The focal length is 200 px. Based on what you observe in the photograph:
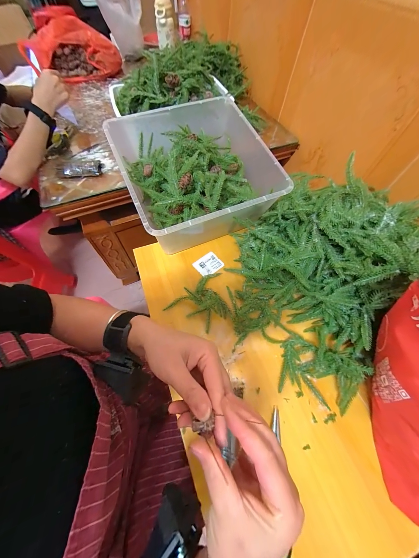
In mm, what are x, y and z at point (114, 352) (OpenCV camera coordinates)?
(-119, 91, 249)

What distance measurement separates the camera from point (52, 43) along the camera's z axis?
0.886m

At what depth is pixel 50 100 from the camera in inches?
21.59

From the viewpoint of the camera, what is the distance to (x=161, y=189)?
436 millimetres

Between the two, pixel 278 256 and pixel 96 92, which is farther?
pixel 96 92

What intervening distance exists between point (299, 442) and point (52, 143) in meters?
0.983

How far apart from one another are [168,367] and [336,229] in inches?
13.04

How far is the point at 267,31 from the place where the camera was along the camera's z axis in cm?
98.5

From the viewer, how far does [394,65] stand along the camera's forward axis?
0.432 m

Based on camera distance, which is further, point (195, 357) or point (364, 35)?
point (364, 35)

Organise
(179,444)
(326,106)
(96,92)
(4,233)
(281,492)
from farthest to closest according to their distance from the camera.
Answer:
1. (96,92)
2. (4,233)
3. (326,106)
4. (179,444)
5. (281,492)

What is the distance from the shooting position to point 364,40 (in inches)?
17.95

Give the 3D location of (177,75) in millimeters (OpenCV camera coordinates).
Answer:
(-76, -475, 453)

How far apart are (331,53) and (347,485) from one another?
918 mm

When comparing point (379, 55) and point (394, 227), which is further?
point (379, 55)

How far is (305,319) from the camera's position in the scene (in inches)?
15.66

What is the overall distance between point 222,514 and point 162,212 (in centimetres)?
45.2

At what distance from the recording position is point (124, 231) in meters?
0.694

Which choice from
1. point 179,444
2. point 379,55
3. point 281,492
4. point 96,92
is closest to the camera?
point 281,492

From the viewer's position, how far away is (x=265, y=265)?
40.4 cm

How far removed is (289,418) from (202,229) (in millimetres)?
385

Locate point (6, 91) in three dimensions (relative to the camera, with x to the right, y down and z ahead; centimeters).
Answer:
(-72.3, -66.9, 66.9)

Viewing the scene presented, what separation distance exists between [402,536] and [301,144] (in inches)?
36.16
